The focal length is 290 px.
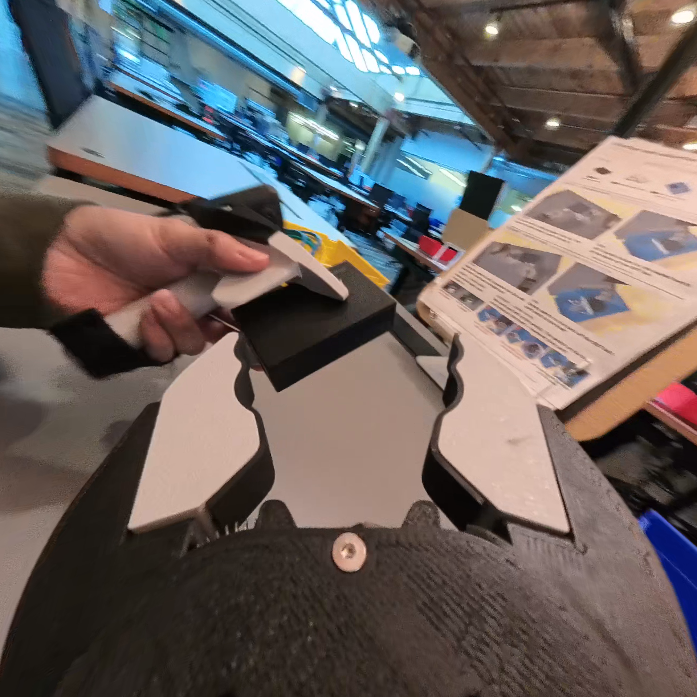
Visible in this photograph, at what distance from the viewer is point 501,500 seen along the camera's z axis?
0.062 meters

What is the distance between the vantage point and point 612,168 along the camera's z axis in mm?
486

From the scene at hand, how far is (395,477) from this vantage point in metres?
0.317

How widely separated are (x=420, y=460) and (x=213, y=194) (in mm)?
813

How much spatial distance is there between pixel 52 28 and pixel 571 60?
5449mm

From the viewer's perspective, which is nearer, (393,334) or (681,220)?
(681,220)

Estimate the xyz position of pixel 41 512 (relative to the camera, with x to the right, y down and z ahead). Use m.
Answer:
(-0.183, 0.098, 0.175)

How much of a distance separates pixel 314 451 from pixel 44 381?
0.769ft

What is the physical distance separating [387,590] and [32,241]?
8.84 inches

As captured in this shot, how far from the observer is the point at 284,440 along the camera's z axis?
0.960 ft

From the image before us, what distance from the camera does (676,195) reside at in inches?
16.53

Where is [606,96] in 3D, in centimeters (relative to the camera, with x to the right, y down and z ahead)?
(381.6, -373.6, 432.7)

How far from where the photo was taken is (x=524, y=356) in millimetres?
415

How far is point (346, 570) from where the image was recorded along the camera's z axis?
0.169 feet

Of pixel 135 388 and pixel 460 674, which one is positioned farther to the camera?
pixel 135 388

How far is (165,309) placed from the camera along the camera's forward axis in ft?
0.539

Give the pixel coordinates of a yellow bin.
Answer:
(339, 252)

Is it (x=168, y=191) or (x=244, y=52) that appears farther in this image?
(x=244, y=52)
